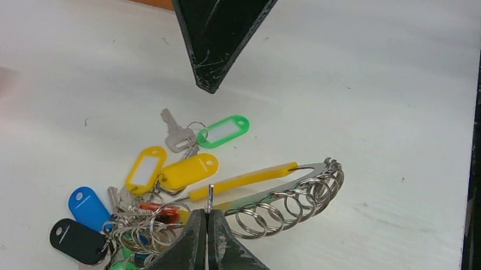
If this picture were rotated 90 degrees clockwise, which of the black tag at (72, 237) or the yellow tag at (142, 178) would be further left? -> the black tag
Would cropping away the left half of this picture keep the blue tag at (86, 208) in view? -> no
